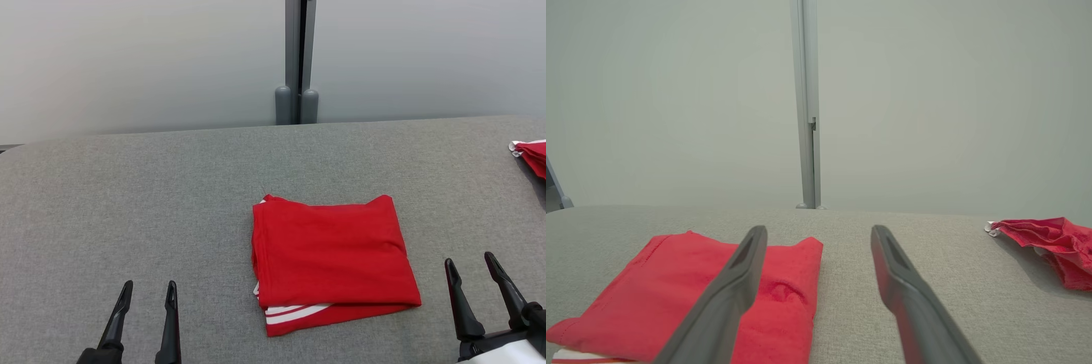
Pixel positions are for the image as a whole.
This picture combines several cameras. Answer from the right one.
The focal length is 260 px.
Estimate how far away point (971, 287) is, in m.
0.277
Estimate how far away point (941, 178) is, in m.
0.696
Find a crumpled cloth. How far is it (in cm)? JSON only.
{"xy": [1074, 254], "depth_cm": 24.2}
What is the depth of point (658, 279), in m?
0.250
